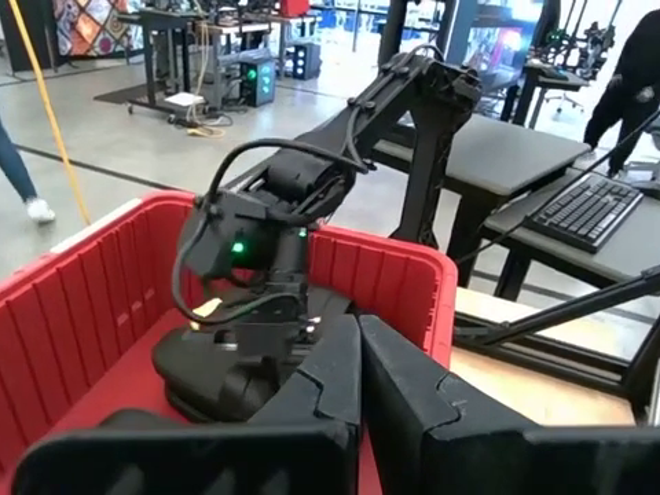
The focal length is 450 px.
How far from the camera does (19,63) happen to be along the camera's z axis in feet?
17.080

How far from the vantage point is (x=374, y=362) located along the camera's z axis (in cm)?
8.4

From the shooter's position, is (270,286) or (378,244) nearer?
(270,286)

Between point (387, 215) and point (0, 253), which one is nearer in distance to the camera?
point (0, 253)

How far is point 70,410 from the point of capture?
53.6 centimetres

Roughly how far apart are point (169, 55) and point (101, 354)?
4.873 meters

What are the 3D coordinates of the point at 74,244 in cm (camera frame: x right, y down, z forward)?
(-30.2, -0.4, 51.4)

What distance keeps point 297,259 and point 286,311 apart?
0.051 m

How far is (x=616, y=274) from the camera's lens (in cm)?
88.0

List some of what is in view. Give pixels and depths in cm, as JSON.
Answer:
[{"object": "bin", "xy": [391, 282], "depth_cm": 58.7}]

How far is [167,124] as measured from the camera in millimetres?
4326

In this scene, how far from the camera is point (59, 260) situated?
1.612 feet

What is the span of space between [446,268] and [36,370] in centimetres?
48.3

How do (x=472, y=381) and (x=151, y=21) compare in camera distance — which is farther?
(x=151, y=21)

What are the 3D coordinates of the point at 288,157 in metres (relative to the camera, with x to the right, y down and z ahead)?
(-0.041, -0.086, 0.428)

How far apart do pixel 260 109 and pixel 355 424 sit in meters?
5.342

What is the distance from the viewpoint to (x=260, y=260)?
399mm

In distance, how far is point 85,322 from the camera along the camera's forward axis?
54.2 centimetres
